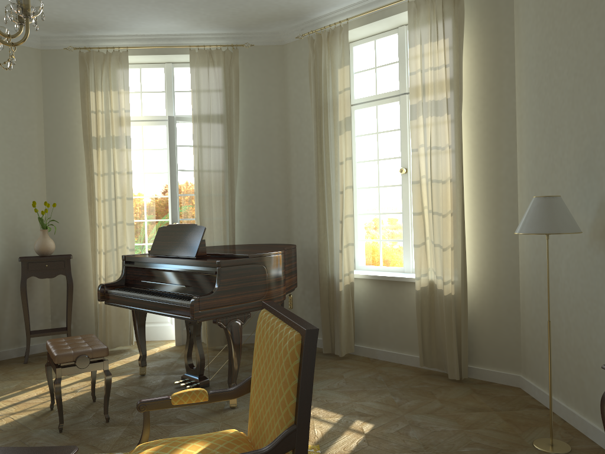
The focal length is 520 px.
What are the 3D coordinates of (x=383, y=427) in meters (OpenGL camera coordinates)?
(0.56, -1.38, -3.62)

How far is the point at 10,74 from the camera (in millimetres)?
5819

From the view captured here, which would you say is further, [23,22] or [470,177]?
[470,177]

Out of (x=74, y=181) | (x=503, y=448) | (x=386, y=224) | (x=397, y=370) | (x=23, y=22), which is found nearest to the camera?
(x=23, y=22)

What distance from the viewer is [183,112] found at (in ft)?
21.1

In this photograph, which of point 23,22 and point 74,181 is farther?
point 74,181

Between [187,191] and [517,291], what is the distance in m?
3.79

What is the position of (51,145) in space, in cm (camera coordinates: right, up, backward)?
(-292, 94, -608)

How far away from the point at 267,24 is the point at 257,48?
41 centimetres

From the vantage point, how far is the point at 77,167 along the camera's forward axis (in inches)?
240

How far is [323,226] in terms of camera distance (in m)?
5.56

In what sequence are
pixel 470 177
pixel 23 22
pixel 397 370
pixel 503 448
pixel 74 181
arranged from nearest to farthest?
pixel 23 22 < pixel 503 448 < pixel 470 177 < pixel 397 370 < pixel 74 181

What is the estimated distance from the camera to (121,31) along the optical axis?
5.85 metres

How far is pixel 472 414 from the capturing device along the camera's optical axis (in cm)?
380

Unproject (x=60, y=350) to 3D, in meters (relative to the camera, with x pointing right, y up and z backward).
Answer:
(-1.73, -0.88, -3.76)

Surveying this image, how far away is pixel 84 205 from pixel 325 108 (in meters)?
3.02

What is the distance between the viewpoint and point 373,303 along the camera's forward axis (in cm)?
537

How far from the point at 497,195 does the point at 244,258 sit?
86.3 inches

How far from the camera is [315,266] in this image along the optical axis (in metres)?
5.91

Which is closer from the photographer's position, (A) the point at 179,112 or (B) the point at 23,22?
(B) the point at 23,22

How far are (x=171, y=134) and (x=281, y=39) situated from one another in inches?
66.6

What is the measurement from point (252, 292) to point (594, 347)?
94.5 inches

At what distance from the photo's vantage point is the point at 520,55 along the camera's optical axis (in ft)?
13.8
